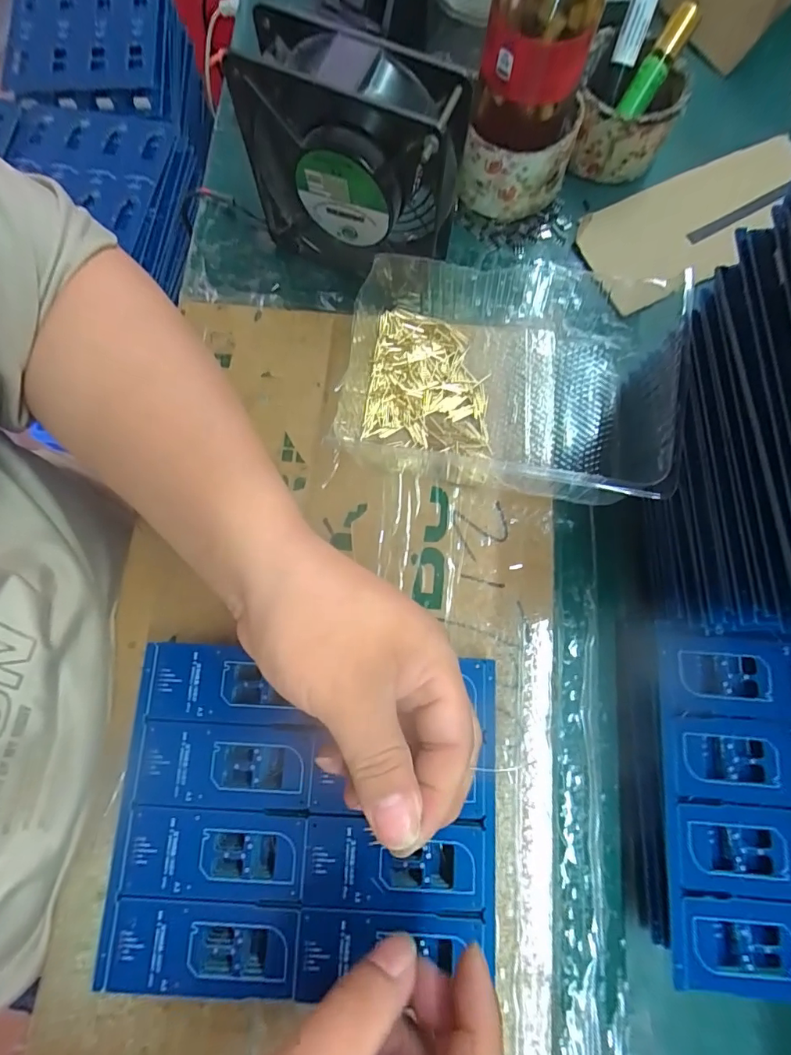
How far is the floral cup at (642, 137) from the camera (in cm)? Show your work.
Edges: (615, 33), (573, 175)
Actual span ≈ 10.7 cm
Span in pixels = sqrt((615 - 573)^2 + (175 - 33)^2) = 148 px
Focal length ≈ 480 px
Depth = focal length * actual span / span in pixels = 480 * 10.7 / 148 = 34.7 cm
